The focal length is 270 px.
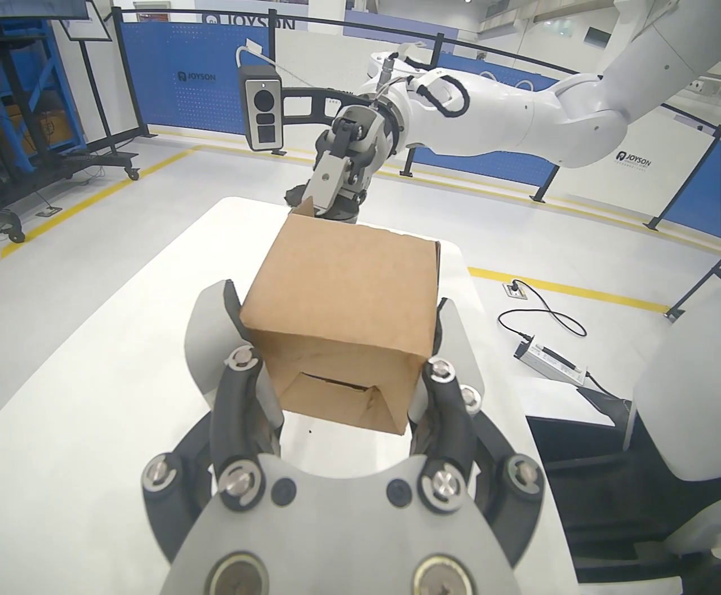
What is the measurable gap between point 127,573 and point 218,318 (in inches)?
9.97

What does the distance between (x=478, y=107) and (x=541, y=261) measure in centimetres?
207.1

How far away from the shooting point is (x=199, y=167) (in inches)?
93.67

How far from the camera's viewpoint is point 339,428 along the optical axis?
0.974 ft

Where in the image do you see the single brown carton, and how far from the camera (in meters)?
(361, 266), 0.123 meters

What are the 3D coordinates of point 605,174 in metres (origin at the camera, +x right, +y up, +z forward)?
(2.799, 1.366, 2.680)

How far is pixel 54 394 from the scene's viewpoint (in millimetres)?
267

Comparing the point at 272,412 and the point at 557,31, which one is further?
the point at 557,31

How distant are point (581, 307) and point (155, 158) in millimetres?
3593

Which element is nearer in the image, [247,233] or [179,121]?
[247,233]

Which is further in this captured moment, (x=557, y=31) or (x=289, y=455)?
(x=557, y=31)

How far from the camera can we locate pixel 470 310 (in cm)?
49.1

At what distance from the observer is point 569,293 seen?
1656 mm

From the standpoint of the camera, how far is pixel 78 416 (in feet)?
0.845

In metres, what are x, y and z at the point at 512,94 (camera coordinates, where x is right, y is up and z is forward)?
(0.186, 0.230, 0.282)

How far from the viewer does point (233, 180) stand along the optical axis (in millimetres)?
2259

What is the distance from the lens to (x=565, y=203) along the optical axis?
9.437 ft

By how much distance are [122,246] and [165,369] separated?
1.545 metres
